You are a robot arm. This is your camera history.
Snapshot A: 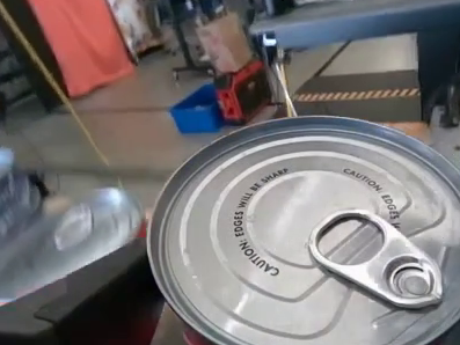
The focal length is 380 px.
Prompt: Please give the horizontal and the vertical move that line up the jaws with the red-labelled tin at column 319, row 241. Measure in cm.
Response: 0.0 cm right, 0.8 cm up

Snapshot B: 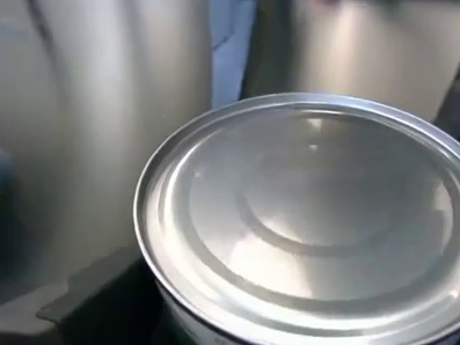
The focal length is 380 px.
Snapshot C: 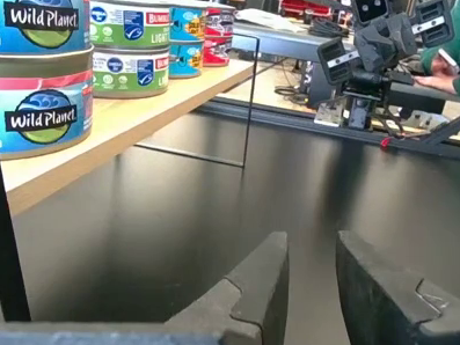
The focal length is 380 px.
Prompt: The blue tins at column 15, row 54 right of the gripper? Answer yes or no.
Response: no

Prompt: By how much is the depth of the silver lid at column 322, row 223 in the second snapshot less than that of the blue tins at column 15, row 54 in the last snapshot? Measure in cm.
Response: 6.9 cm

